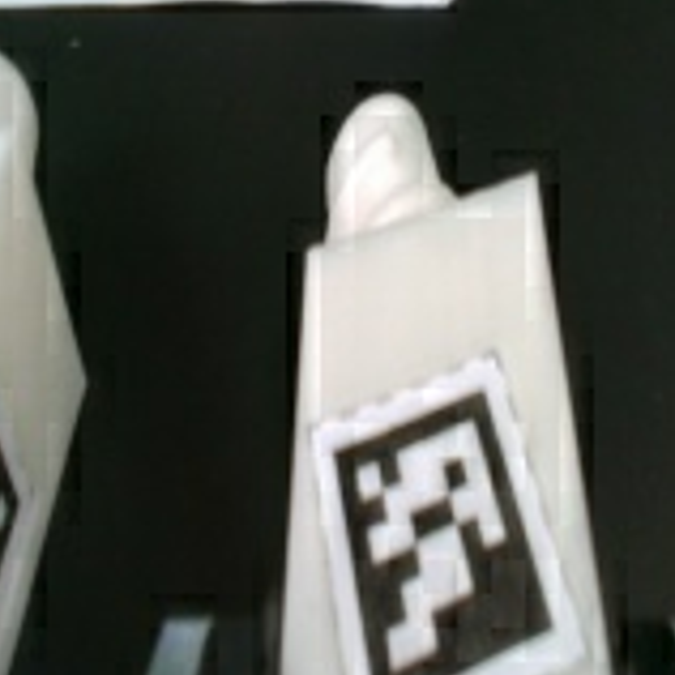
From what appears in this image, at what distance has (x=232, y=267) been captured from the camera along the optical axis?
14.7 cm

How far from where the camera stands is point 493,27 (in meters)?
0.178

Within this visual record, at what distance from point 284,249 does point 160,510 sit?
42mm

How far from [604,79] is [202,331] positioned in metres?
0.105

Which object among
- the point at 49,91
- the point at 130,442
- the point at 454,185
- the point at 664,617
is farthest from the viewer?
the point at 49,91

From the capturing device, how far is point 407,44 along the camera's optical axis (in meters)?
0.176

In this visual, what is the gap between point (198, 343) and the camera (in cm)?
13.9

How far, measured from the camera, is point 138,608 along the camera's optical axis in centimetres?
11.6

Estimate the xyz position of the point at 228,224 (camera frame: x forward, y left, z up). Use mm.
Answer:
(152, 24, 14)

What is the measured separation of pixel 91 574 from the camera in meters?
0.119

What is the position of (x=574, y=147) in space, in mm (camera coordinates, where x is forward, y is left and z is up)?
(157, -57, 26)

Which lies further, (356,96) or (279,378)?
(356,96)

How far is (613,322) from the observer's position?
13.5cm

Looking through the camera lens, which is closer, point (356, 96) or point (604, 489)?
point (604, 489)

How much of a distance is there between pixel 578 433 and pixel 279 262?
0.213ft

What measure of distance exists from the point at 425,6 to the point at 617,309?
7.6 centimetres

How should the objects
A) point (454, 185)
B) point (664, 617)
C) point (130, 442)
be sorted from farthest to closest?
point (454, 185), point (130, 442), point (664, 617)

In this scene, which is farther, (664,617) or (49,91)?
(49,91)

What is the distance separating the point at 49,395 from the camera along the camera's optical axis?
0.400 feet

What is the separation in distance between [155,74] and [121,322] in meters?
0.049

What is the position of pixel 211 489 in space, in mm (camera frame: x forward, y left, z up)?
(125, 23, -15)

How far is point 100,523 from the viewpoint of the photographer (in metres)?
0.123
